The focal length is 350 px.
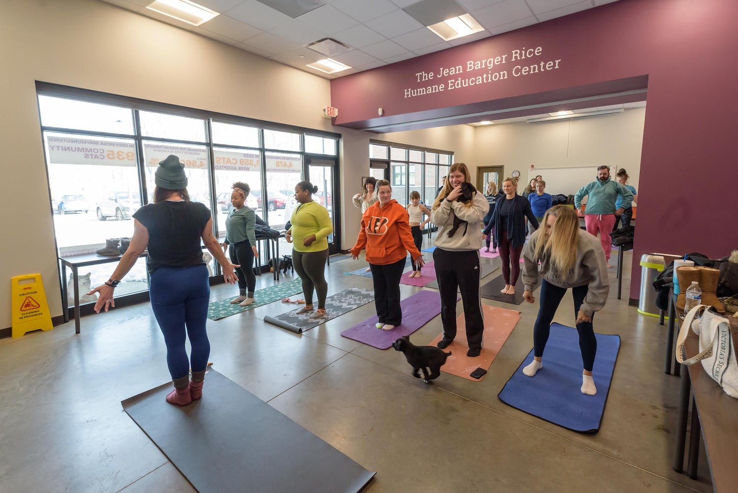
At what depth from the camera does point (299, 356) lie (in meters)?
3.18

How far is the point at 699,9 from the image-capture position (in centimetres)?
369

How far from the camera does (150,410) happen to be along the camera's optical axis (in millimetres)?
2416

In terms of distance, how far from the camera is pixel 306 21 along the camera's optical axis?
15.5ft

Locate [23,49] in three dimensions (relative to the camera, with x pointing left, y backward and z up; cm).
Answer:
(354, -362, 202)

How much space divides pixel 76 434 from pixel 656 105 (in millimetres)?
6045

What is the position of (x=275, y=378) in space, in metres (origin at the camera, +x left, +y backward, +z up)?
(0.75, -2.82, -1.06)

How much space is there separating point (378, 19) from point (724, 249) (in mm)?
4845

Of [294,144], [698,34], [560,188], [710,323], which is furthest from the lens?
[560,188]

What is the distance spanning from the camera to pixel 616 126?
1030cm

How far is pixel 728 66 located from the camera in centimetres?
359

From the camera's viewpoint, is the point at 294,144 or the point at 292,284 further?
the point at 294,144

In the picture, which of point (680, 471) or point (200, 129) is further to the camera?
point (200, 129)

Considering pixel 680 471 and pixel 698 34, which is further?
pixel 698 34

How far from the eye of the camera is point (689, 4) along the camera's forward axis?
12.3 ft

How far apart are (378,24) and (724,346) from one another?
16.3 ft

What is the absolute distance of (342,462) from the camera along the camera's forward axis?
1947 millimetres

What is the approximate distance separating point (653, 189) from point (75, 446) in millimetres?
5702

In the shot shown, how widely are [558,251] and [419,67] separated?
186 inches

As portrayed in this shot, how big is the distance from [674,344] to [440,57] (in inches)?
193

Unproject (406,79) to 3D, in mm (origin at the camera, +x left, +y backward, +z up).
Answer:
(-647, -6055, 2870)

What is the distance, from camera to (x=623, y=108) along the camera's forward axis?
995cm

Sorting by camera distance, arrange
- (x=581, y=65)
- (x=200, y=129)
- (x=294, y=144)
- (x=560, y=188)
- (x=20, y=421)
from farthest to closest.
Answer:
1. (x=560, y=188)
2. (x=294, y=144)
3. (x=200, y=129)
4. (x=581, y=65)
5. (x=20, y=421)
